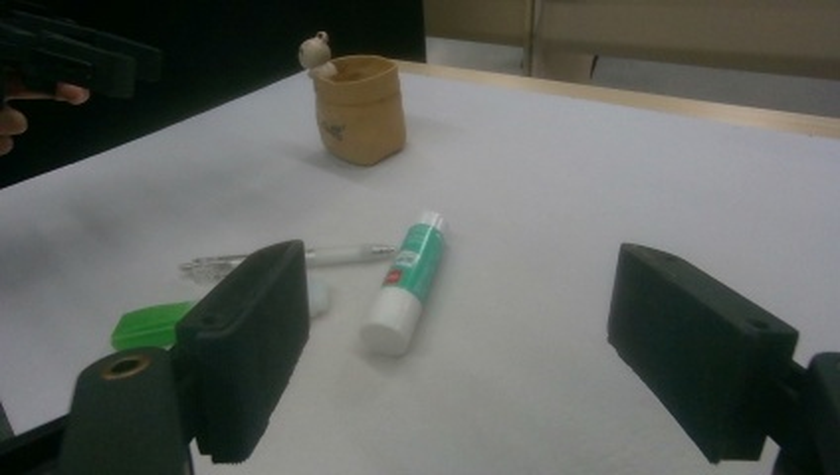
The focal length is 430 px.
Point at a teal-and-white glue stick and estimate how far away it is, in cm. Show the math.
Pixel: (401, 299)
Edges: (386, 274), (426, 292)
Size in pixels = √((426 − 386)² + (292 − 274)²) = 44 px
True size ≈ 2.3 cm
Depth = focal length × true size ÷ size in pixels = 430 × 2.3 ÷ 44 = 22.5 cm
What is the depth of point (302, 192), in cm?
36.0
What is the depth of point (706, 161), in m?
0.34
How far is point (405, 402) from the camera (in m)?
0.20
